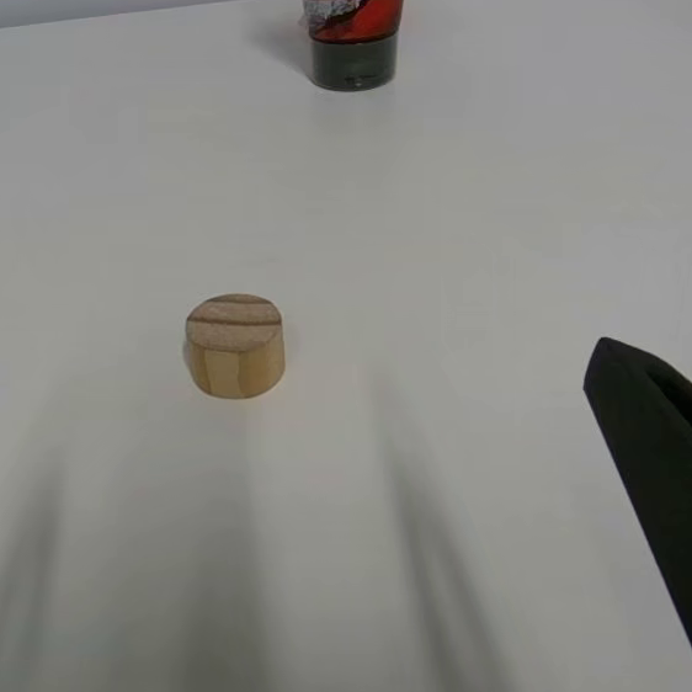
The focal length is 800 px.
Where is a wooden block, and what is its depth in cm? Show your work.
Location: (234, 324)
Edge pixels: (235, 294), (235, 398)
Apparent span = 398 - 294 = 104 px
Actual span: about 3.5 cm
Depth = focal length * actual span / apparent span = 800 * 3.5 / 104 = 26.9 cm
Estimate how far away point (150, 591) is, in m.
0.212
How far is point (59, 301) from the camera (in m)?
0.315
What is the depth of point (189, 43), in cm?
51.4
